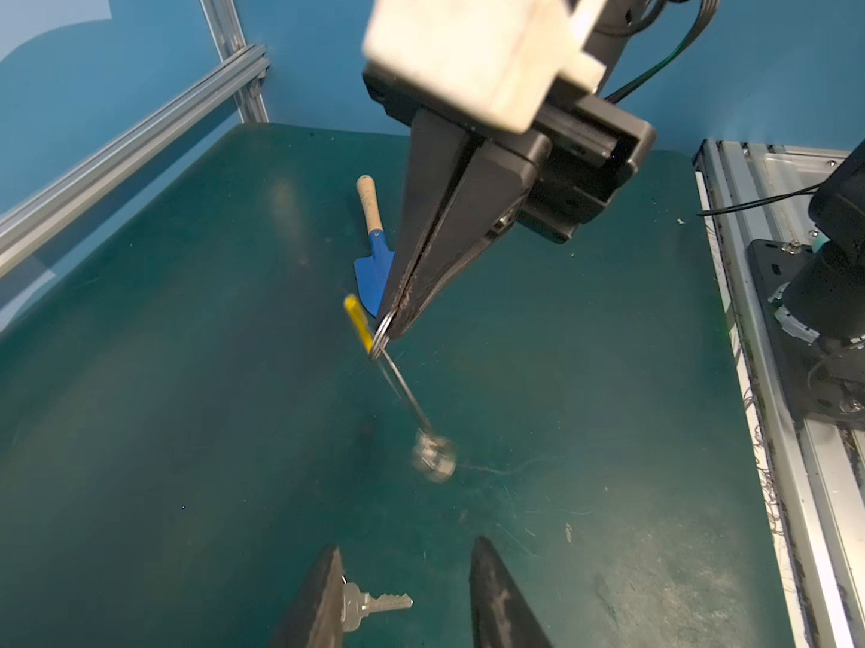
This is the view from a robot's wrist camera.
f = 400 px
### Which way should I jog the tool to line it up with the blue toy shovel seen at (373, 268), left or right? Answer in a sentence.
Horizontally, the blue toy shovel seen at (373, 268) is offset from the gripper to the left.

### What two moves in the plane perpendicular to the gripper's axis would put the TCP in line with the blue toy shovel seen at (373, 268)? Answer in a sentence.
In the gripper's frame, pointing the fingers straight at the blue toy shovel seen at (373, 268) calls for a shift of 2.5 cm to the left and 5.5 cm down.

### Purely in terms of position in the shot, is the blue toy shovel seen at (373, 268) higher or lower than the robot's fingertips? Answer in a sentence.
In the shot, the blue toy shovel seen at (373, 268) appears higher than the robot's fingertips.

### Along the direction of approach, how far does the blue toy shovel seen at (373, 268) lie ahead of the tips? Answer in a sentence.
Counting only the direction the gripper points, the blue toy shovel seen at (373, 268) is ahead of the jaw tips by 35.1 cm.

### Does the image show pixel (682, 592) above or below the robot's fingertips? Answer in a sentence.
In the image, pixel (682, 592) is below the robot's fingertips.

